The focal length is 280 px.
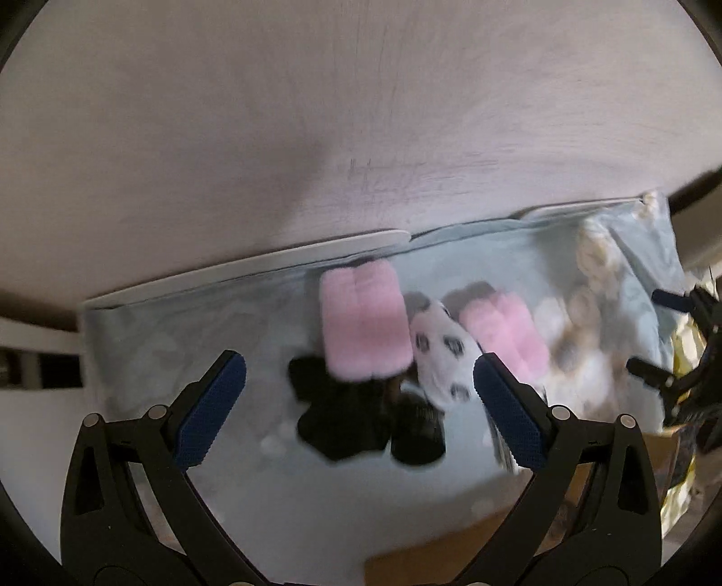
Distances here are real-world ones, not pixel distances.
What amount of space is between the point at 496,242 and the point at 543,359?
9.9 centimetres

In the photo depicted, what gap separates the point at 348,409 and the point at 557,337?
174 mm

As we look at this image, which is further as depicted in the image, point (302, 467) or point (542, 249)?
point (542, 249)

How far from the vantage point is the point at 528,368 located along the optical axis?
0.561ft

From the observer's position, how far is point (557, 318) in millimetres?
187

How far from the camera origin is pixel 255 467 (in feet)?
0.46

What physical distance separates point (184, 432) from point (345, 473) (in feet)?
0.39

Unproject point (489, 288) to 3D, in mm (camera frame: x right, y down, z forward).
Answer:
(95, -8, 186)

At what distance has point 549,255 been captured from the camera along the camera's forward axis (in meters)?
0.20

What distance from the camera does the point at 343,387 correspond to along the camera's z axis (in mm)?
156

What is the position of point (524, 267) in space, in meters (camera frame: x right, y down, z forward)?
(0.134, -0.025, 0.195)

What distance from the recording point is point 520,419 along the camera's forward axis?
0.226ft

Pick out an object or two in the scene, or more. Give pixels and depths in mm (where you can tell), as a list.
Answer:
- floral cloth [181,324]: 153 mm
- plush toy [440,356]

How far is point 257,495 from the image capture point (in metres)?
0.14

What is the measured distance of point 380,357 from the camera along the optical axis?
159 mm

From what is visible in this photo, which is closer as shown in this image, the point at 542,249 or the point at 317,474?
the point at 317,474

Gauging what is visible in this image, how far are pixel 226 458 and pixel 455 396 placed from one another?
0.15 meters
